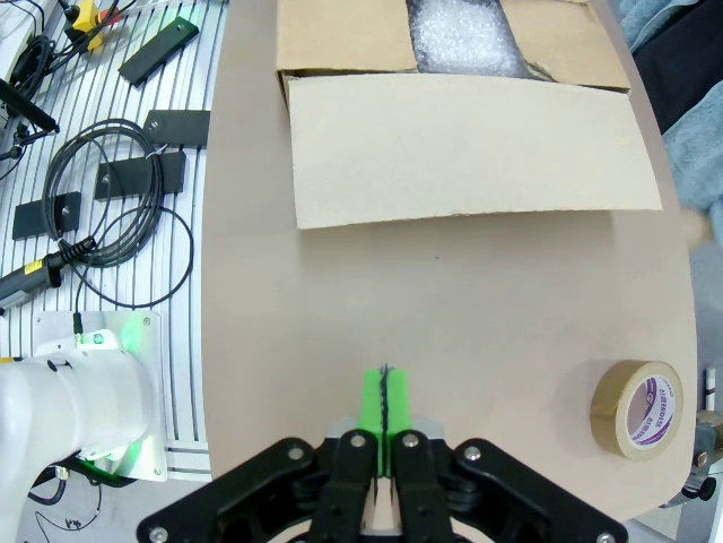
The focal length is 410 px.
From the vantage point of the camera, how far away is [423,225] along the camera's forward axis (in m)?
0.396

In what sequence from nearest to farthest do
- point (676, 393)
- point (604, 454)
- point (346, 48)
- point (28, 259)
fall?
point (346, 48)
point (676, 393)
point (604, 454)
point (28, 259)

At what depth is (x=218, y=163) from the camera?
392 mm

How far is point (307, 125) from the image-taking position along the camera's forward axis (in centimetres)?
29.9

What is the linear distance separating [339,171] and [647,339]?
403mm

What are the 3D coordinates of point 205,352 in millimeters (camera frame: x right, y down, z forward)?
(-152, 67, 366)

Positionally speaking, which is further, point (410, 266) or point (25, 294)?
point (25, 294)

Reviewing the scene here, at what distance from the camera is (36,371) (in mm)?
293

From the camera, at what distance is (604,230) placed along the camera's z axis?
40.9 centimetres

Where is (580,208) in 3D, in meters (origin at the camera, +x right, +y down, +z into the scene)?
(0.183, -0.062, 0.300)

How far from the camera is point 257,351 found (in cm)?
36.9

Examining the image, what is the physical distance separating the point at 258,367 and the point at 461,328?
0.652 feet

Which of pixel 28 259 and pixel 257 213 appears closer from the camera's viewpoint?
pixel 257 213

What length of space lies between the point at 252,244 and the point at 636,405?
46.8cm

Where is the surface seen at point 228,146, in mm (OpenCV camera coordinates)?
(-141, -144, 395)

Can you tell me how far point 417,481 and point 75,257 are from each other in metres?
0.583

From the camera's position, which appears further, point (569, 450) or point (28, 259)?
point (28, 259)

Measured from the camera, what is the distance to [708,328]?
1.336 meters

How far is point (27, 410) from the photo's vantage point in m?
0.250

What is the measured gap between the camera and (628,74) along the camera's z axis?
0.449 m

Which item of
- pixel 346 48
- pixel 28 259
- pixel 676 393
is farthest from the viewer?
pixel 28 259

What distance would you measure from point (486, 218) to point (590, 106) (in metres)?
0.159

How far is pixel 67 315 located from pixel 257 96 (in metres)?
0.413
